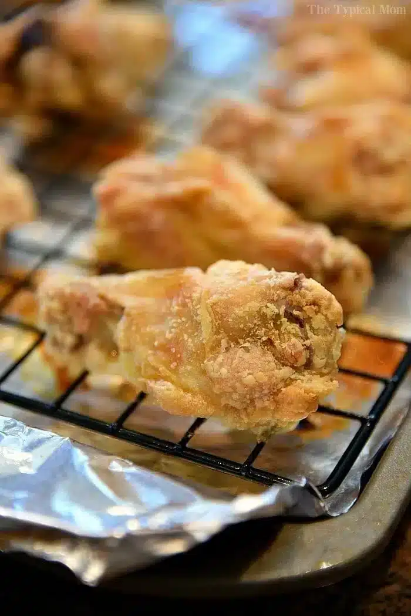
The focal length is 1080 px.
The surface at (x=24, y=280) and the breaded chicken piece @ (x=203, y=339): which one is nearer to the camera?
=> the breaded chicken piece @ (x=203, y=339)
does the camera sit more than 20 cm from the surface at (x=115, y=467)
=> yes
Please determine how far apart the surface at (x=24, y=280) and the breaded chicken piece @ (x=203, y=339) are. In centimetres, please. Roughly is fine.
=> 12 cm
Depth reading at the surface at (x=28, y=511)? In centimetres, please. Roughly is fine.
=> 29 cm
